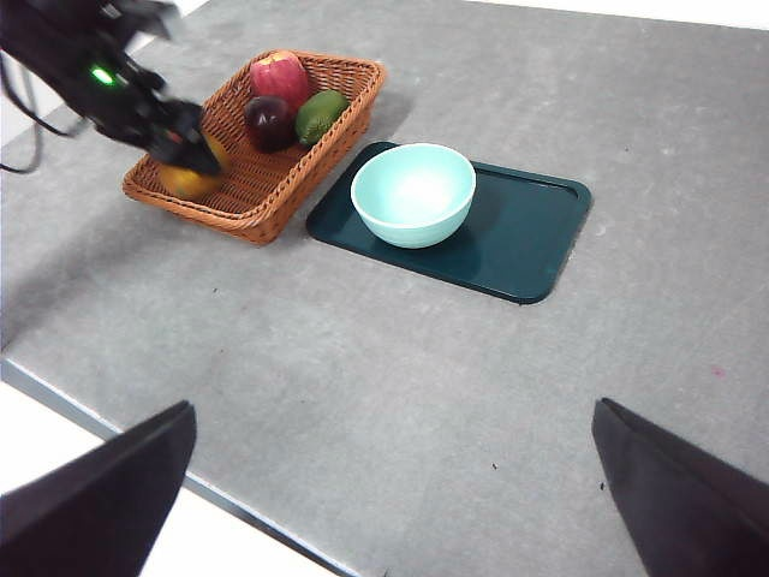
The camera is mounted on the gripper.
Left or right of the gripper: the dark plate at pixel x=529, y=235?
Options: left | right
Answer: right
how far till the fingertips are even with the dark plate at pixel x=529, y=235
Options: 0.14 m | 0.41 m | 0.24 m | 0.69 m
Answer: 0.41 m
